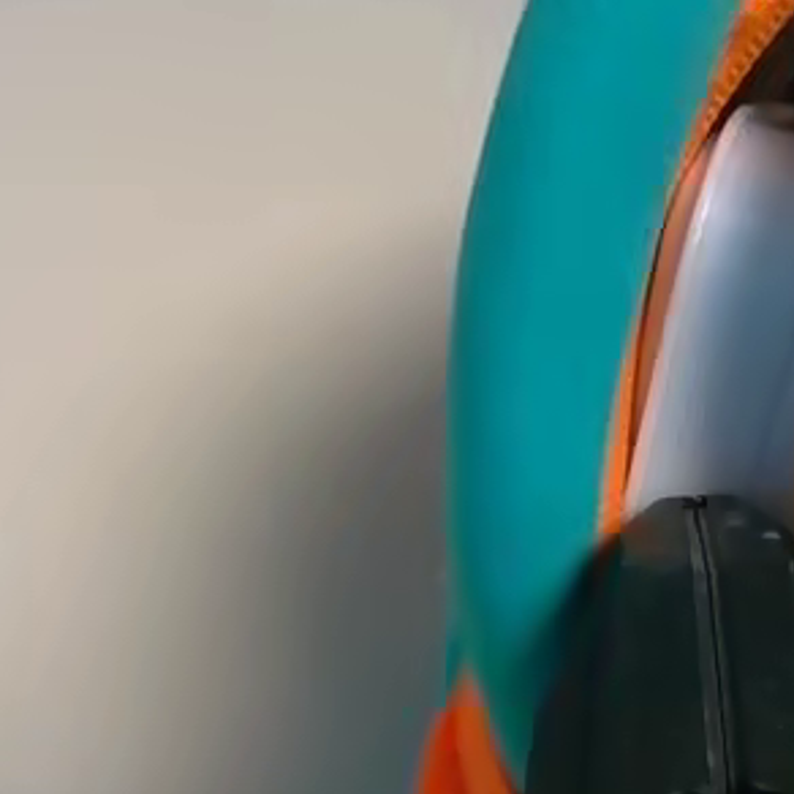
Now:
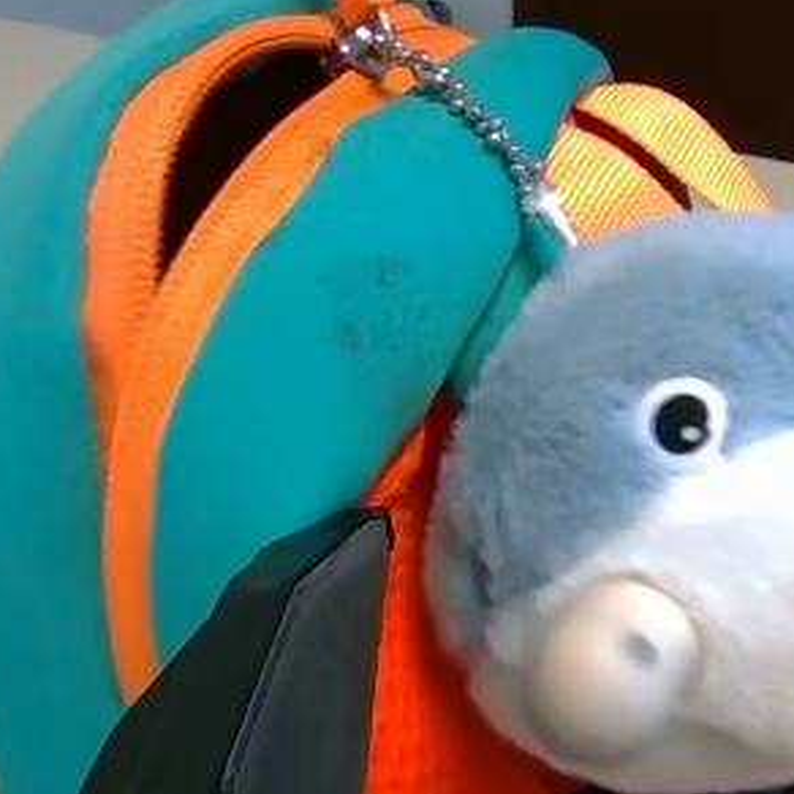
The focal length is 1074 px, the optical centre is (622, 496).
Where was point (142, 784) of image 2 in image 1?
on the gripper
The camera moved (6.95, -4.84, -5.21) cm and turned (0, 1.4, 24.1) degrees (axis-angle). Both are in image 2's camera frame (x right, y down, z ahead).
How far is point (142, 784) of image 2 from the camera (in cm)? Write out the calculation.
Match in image 1: it moves with the camera, so can't triangulate
Depth by eye ≈ 7.7 cm
